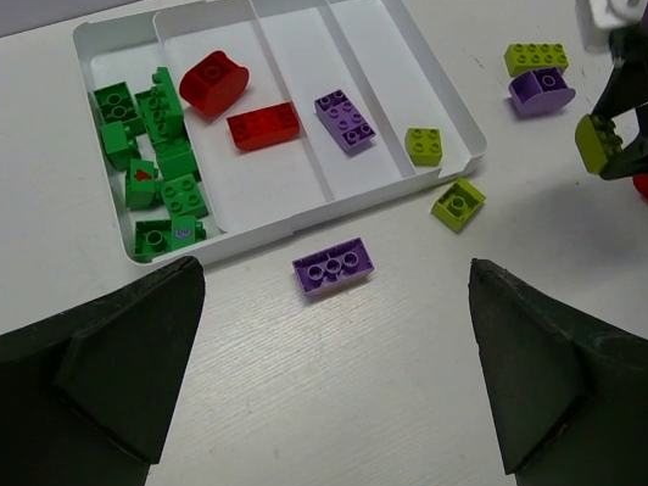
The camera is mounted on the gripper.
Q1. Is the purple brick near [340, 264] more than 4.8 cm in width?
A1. No

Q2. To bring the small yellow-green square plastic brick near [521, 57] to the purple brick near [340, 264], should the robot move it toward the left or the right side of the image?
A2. Left

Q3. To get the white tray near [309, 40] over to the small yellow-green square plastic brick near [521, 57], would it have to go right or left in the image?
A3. Right

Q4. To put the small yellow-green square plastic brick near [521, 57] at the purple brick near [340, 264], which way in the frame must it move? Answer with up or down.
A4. Down

